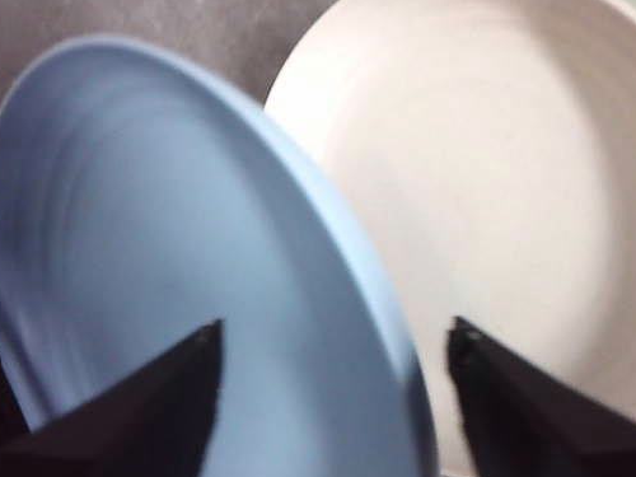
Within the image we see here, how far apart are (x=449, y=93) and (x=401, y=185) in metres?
0.044

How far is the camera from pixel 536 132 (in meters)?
0.204

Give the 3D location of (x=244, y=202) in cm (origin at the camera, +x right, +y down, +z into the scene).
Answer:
(-2.0, -1.0, 15.6)

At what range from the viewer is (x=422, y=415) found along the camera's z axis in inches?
4.90

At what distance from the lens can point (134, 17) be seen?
0.332m

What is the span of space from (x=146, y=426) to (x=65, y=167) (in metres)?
0.134

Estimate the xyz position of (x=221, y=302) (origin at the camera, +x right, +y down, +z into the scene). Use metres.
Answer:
(-0.028, 0.019, 0.173)

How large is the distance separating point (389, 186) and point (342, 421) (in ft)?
0.408

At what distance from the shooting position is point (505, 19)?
0.195 meters

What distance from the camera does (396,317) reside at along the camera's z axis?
13.0cm

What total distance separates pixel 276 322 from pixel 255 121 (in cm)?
5.9

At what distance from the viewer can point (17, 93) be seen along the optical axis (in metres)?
0.190

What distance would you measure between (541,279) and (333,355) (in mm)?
106

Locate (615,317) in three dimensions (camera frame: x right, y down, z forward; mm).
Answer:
(101, 27, 195)

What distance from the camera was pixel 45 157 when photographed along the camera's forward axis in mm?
203

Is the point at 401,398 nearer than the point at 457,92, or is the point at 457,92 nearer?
the point at 401,398

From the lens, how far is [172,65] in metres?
0.143

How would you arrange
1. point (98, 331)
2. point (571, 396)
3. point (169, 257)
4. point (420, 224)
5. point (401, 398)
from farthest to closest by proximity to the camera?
point (420, 224) → point (98, 331) → point (169, 257) → point (401, 398) → point (571, 396)

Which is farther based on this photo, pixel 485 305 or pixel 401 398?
pixel 485 305

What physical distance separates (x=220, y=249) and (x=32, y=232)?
0.098 m

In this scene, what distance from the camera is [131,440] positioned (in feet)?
0.285

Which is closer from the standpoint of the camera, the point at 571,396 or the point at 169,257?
the point at 571,396

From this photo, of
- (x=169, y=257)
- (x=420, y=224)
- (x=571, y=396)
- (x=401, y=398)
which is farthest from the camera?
(x=420, y=224)
